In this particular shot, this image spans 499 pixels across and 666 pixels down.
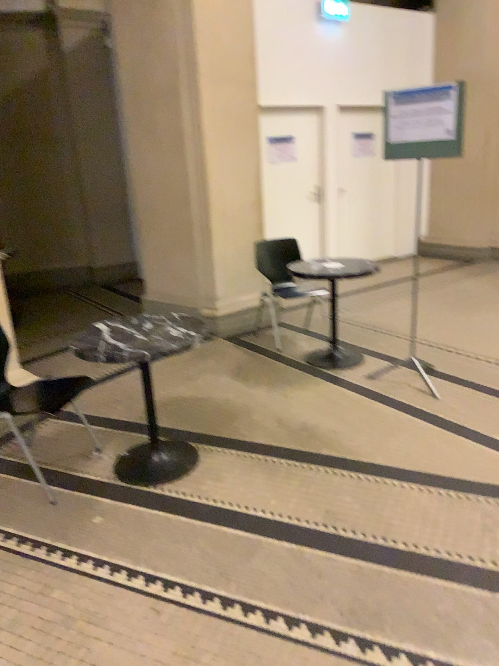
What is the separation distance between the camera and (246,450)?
292 centimetres

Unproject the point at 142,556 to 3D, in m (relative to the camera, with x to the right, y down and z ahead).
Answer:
(-0.42, 0.92, 2.19)

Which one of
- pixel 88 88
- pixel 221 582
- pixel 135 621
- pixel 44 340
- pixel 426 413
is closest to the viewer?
pixel 135 621

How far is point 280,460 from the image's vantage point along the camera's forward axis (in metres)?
2.84

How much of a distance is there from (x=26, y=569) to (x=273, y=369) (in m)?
2.24

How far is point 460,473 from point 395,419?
593mm

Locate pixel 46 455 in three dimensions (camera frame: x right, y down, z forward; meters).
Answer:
(-1.08, 0.70, 2.97)

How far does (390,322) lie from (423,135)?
2.02 m

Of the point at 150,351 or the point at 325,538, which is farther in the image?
the point at 150,351

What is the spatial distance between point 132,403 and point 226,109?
2.55 metres

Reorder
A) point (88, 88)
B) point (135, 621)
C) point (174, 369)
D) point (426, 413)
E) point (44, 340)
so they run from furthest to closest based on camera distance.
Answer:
point (88, 88) > point (44, 340) > point (174, 369) > point (426, 413) > point (135, 621)

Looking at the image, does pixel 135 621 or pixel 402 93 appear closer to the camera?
pixel 135 621

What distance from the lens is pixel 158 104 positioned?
4477 millimetres

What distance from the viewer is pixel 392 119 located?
328 centimetres

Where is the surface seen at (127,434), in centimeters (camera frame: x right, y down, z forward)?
(-69, 62, 313)

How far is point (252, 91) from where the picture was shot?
4.62m

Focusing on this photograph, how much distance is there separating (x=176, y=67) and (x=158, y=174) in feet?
2.77

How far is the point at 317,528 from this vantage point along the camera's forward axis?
7.48 feet

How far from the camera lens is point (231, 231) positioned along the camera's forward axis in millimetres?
4859

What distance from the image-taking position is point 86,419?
10.7ft

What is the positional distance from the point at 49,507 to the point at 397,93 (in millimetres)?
2919

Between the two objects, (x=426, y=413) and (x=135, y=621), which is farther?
(x=426, y=413)

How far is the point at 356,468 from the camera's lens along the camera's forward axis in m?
2.71
